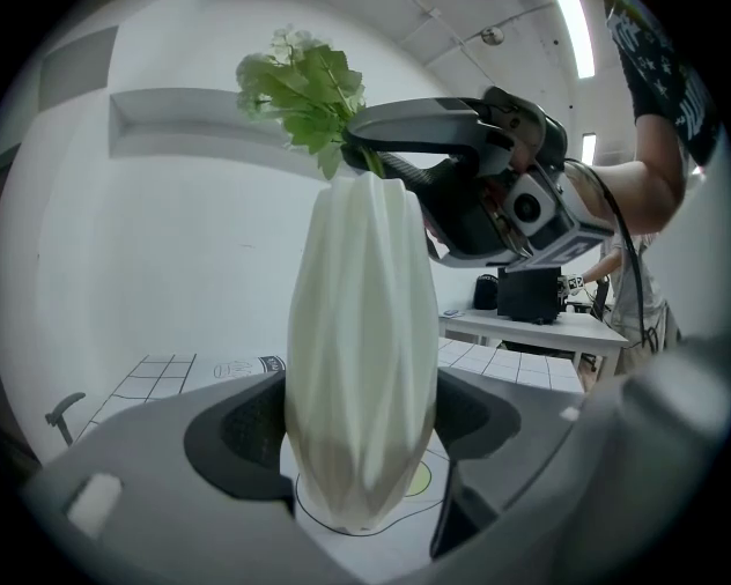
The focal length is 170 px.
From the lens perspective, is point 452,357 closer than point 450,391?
No

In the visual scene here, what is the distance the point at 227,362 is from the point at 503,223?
457mm

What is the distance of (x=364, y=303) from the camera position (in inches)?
2.84

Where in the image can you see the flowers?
(301,88)

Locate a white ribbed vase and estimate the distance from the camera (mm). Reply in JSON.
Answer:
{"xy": [362, 341], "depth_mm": 71}

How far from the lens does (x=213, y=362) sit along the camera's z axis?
27.2cm

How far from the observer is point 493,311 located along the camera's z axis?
116.7 cm

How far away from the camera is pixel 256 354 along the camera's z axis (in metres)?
0.348

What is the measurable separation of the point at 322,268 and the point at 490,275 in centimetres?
173.0

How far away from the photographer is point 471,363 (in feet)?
1.095

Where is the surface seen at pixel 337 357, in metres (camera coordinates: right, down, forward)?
(-0.012, 0.027, 0.069)

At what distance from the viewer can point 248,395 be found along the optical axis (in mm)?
60

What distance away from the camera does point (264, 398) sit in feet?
0.221

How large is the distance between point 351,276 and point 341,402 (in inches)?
2.14

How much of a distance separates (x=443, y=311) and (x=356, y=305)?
1.181m

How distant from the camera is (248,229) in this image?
1.473ft

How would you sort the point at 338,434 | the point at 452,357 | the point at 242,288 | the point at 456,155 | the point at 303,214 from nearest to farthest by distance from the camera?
the point at 338,434, the point at 456,155, the point at 452,357, the point at 242,288, the point at 303,214

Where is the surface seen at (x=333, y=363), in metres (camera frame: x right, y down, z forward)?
(-0.013, 0.030, 0.070)

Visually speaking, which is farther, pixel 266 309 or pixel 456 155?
pixel 266 309
